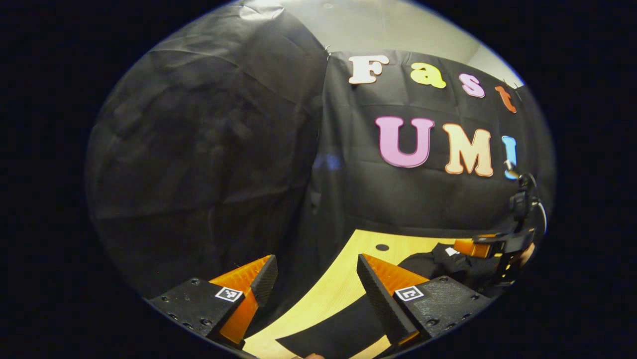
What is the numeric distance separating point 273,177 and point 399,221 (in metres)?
0.684

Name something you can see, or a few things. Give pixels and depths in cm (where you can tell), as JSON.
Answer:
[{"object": "black garment", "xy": [343, 329]}, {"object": "bunched garment", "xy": [448, 268]}, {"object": "table", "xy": [343, 279], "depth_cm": 32.1}]

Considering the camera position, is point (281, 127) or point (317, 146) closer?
point (281, 127)

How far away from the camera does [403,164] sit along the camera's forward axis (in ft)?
2.391

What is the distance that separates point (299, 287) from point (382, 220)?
0.635m

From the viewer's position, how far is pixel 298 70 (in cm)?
54.3

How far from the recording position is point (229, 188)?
12.79 inches

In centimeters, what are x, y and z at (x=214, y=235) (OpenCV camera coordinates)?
(-23.0, 13.4, 27.4)

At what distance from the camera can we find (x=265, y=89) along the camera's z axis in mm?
394

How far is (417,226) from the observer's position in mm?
695

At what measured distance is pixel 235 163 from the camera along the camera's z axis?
33.8 cm

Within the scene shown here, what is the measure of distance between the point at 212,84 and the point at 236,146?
0.189m

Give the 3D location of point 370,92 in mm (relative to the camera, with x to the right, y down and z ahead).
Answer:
(308, -603, 768)

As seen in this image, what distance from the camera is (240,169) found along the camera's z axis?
1.172ft

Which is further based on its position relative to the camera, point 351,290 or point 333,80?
point 333,80

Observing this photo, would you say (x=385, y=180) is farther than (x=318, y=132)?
No

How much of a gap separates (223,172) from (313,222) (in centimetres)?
67.4

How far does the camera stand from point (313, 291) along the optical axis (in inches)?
10.78
